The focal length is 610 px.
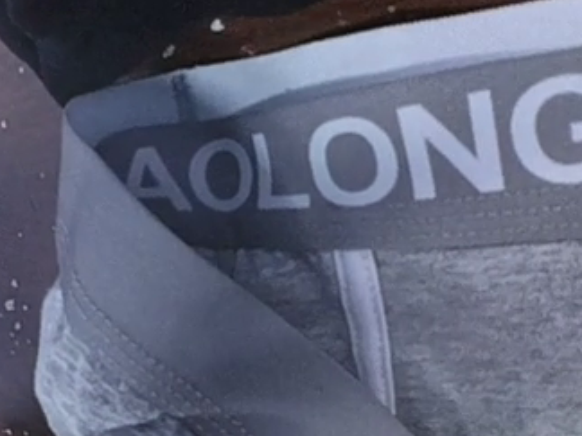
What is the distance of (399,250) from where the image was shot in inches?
4.77

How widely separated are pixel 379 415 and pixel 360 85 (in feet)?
0.22

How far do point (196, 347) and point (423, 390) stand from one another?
48mm

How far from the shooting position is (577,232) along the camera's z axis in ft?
0.32

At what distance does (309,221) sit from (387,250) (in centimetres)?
1.8

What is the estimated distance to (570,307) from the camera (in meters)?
0.10

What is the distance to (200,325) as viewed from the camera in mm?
120

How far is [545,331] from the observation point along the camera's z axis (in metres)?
0.10

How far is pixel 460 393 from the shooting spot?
0.12 m

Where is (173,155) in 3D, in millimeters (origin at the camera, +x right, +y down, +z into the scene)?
(-28, -15, 142)

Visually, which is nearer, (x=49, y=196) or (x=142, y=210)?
(x=142, y=210)

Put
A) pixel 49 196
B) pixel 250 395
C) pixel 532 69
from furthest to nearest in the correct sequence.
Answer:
pixel 49 196, pixel 250 395, pixel 532 69

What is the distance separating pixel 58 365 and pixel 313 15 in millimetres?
95

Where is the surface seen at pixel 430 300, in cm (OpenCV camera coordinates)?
(2.8, 1.6, 11.9)

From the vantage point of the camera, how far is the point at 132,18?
99 mm

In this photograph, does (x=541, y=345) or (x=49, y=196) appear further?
(x=49, y=196)

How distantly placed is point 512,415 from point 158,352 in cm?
7.2

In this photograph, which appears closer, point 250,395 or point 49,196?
point 250,395

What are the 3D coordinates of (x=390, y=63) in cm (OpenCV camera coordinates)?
(2.0, -2.9, 11.4)

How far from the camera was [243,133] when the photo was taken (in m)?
0.14

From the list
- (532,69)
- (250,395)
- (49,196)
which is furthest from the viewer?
(49,196)

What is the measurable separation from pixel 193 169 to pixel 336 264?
40 mm

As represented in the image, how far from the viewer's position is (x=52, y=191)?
202 mm
